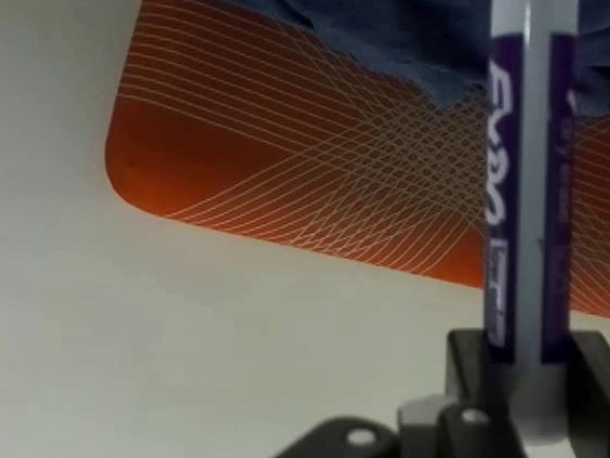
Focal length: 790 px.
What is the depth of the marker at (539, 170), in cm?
15.8
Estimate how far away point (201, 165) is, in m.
1.055
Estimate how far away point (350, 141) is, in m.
1.069
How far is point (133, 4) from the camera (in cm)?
112.1
